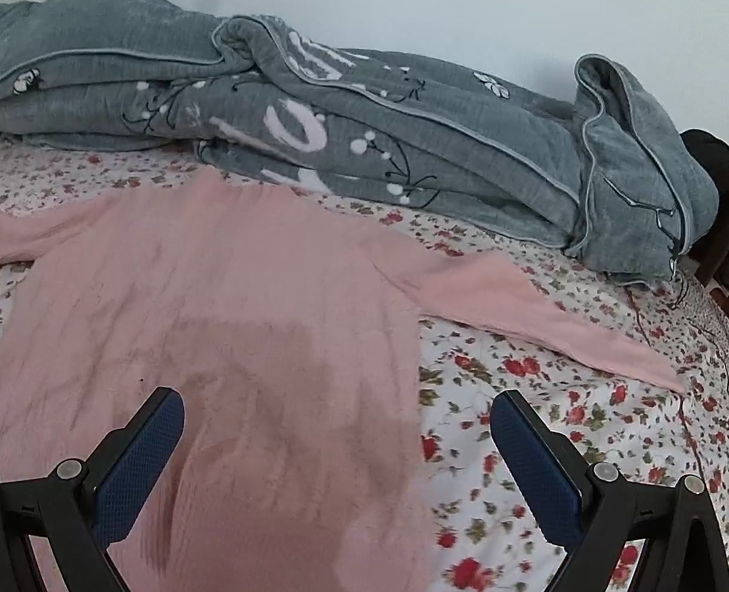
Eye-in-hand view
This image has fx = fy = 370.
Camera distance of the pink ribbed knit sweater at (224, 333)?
Around 0.259 m
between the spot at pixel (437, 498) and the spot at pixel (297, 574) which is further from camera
The spot at pixel (437, 498)
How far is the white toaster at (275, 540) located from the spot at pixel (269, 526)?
No white toaster in view, so I can't say.
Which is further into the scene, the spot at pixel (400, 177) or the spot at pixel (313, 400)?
The spot at pixel (400, 177)
